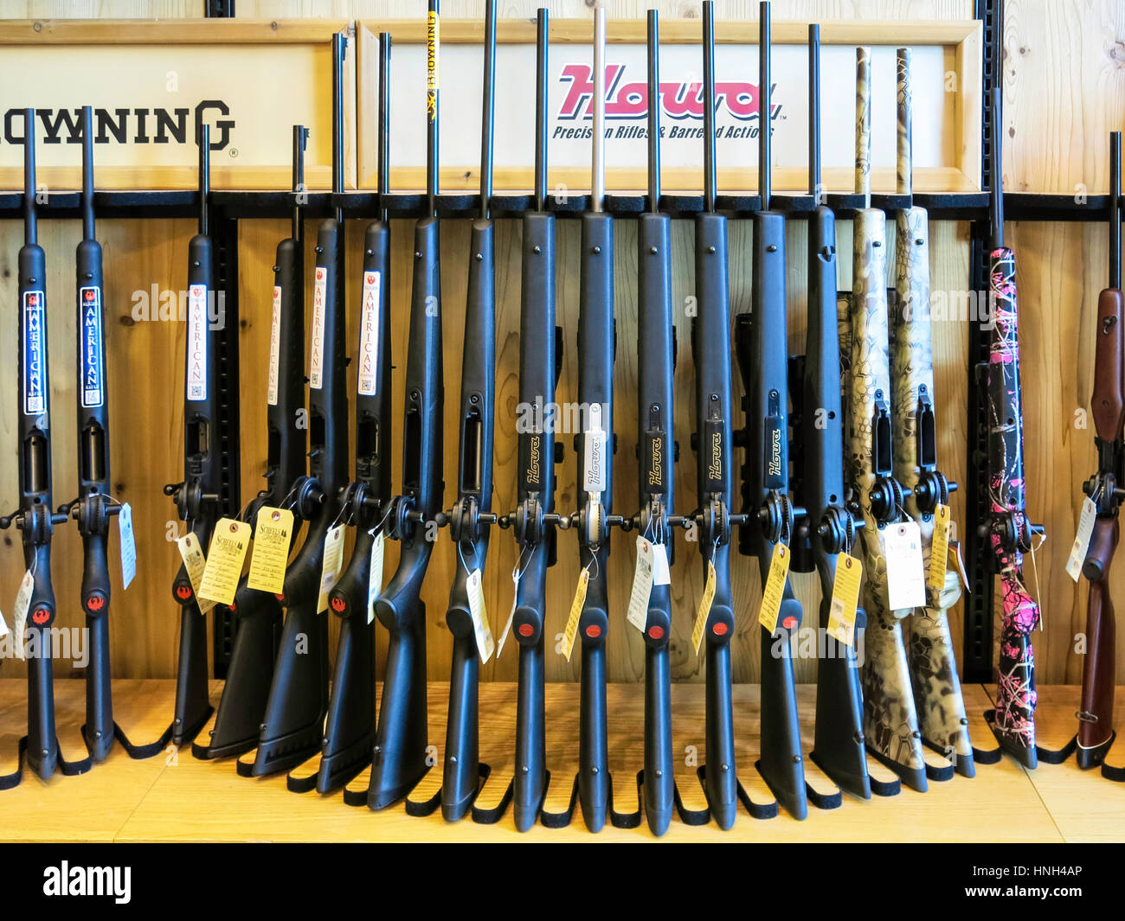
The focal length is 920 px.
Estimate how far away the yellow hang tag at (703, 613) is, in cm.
145.6
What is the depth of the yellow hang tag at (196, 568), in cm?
164.0
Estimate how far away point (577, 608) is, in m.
1.464
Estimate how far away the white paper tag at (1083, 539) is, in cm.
161.7
